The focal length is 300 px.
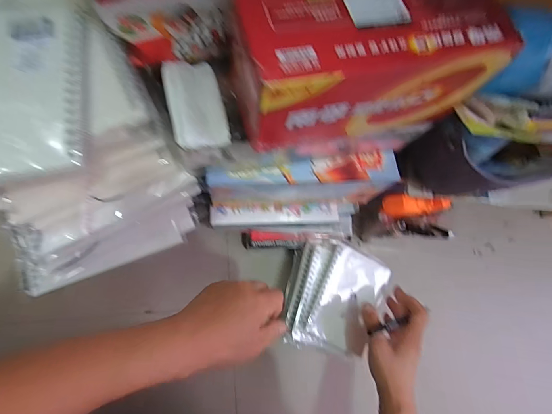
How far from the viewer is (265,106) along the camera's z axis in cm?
19.2

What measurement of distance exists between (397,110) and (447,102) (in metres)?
0.05

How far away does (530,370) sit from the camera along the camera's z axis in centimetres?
83.6

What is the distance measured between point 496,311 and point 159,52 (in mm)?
1028

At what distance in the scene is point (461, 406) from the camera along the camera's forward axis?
96.2cm

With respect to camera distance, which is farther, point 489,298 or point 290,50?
point 489,298

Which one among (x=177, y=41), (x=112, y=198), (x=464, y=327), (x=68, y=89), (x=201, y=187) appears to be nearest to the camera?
(x=68, y=89)

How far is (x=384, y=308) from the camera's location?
1.688 ft

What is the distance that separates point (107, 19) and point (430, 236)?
0.50 meters

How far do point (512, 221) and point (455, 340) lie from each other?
531mm

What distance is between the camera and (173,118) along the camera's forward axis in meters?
0.25

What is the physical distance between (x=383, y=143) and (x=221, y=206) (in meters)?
0.22

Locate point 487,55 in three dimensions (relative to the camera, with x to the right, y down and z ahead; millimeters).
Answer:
(148, -108, 217)

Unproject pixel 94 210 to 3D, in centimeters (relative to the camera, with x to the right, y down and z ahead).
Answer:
(-18.1, 0.3, 28.8)

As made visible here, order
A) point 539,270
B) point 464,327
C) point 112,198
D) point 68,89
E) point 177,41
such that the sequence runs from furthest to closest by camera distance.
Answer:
point 464,327, point 539,270, point 112,198, point 177,41, point 68,89

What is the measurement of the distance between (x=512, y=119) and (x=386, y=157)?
0.375 ft

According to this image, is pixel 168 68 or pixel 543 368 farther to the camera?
pixel 543 368

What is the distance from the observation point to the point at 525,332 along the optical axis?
0.82m

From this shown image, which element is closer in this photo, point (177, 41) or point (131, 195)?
point (177, 41)

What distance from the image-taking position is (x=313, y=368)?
542mm

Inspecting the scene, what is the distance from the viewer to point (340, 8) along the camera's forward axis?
0.20 m

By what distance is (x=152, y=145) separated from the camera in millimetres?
291

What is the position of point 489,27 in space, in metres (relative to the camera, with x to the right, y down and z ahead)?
(0.147, -0.126, 0.214)
